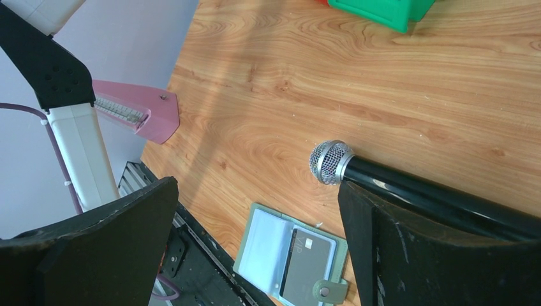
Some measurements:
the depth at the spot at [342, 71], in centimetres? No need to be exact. 36
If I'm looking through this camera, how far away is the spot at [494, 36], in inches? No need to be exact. 10
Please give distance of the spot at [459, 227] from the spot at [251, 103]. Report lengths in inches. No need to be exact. 13
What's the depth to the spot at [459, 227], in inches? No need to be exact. 8
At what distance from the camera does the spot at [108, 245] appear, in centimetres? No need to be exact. 9
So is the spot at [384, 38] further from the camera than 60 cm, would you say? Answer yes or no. no
